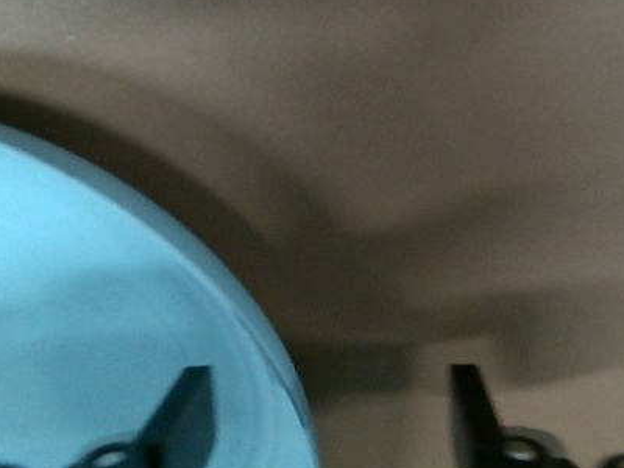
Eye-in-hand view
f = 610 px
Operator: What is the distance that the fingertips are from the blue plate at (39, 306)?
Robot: 83 mm
